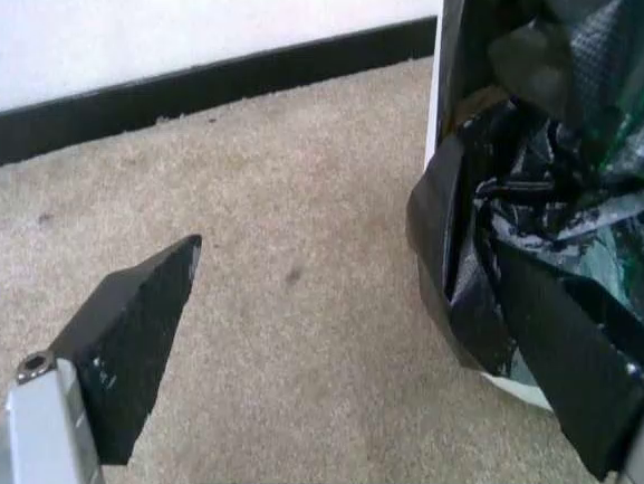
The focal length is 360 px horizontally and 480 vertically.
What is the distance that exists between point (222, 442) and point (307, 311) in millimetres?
112

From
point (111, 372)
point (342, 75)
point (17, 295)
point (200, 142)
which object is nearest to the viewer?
point (111, 372)

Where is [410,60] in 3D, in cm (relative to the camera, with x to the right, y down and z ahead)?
(16.0, -24.4, 65.4)

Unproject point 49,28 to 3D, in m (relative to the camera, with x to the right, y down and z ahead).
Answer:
(-0.340, -0.200, 0.440)

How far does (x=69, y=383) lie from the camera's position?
0.218 feet

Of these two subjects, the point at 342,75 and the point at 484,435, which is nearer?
the point at 484,435

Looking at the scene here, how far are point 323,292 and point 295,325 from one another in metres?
0.04

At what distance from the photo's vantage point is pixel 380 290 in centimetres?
34.6

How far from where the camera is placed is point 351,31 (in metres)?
0.60

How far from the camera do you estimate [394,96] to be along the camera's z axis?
0.58 meters

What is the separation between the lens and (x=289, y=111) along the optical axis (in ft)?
1.81

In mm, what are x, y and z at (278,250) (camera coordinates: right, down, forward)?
(-45, 7, 379)

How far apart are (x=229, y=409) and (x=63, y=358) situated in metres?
0.22

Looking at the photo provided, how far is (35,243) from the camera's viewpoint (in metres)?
0.39

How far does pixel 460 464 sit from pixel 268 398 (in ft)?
0.47

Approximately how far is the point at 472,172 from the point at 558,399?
54 millimetres

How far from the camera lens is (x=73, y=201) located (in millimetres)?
428

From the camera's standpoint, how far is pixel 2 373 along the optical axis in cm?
29.1

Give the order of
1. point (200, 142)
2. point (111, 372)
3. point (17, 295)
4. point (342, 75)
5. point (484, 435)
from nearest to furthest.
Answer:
point (111, 372) → point (484, 435) → point (17, 295) → point (200, 142) → point (342, 75)

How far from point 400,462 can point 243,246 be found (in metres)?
0.22

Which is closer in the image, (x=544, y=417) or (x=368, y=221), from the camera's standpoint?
(x=544, y=417)

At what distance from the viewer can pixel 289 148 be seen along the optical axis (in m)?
0.49

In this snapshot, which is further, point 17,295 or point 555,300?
point 17,295
